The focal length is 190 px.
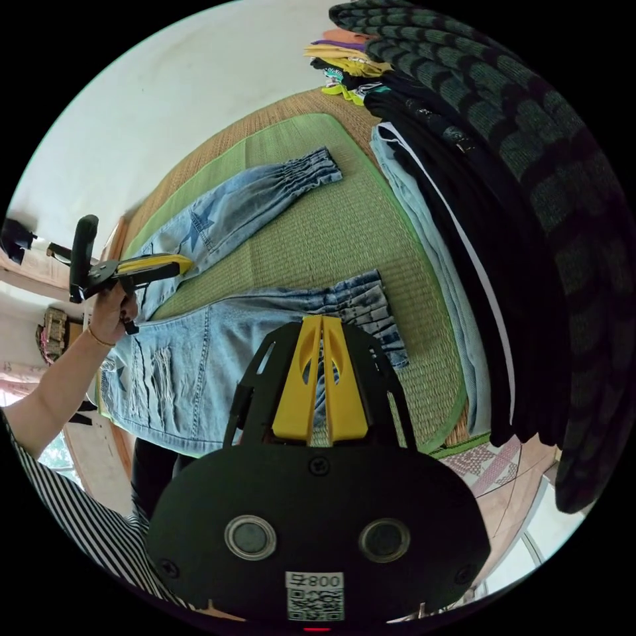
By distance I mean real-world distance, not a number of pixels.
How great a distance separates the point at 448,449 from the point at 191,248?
49.7 centimetres

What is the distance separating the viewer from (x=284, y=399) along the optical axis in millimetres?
69

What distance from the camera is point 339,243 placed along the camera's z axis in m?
0.198

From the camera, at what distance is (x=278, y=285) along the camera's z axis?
217 mm

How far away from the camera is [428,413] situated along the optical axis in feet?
0.496

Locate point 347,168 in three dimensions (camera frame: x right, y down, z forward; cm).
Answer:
(3.7, -21.7, 20.8)

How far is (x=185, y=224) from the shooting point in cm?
31.8

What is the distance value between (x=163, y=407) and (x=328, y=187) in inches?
19.13

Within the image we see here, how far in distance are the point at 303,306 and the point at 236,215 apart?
199mm

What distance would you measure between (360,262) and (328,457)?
7.07 inches

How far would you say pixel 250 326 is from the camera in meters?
0.220

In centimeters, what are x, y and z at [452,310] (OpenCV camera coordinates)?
(12.4, -1.2, 14.9)

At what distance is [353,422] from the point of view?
63 millimetres

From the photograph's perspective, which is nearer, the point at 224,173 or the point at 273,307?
the point at 273,307

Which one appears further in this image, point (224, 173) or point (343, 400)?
point (224, 173)

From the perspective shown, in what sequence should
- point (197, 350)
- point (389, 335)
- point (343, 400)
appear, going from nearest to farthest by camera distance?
point (343, 400), point (389, 335), point (197, 350)

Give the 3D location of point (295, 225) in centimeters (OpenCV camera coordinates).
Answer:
(-3.2, -12.5, 22.0)

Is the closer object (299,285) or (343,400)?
(343,400)

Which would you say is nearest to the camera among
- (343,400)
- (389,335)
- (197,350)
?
(343,400)

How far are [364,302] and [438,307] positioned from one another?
7.4cm

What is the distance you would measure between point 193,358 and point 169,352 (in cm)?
8.3

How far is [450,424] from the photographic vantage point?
14.3 centimetres

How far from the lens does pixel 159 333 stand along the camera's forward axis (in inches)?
11.68
